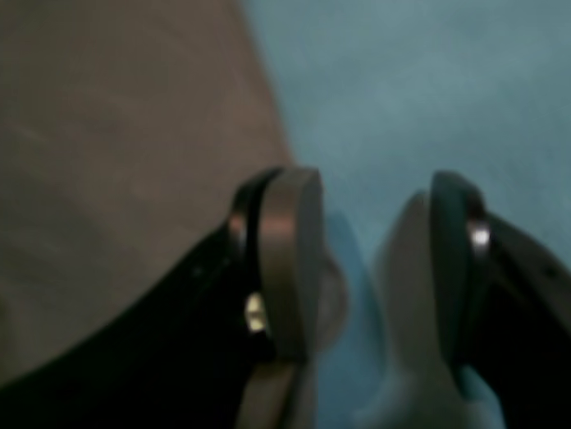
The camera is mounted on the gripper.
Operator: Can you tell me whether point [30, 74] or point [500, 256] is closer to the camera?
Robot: point [500, 256]
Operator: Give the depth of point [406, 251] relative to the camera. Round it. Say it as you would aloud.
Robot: twelve centimetres
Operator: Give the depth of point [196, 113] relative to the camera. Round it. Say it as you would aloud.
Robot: fifteen centimetres
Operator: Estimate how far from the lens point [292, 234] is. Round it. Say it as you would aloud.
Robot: eight centimetres
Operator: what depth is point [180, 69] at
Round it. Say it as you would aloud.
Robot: sixteen centimetres
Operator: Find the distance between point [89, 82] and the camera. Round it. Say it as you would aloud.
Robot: seventeen centimetres
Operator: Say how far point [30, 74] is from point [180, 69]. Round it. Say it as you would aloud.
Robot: six centimetres
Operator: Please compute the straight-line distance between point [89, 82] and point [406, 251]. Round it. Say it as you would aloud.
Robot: thirteen centimetres
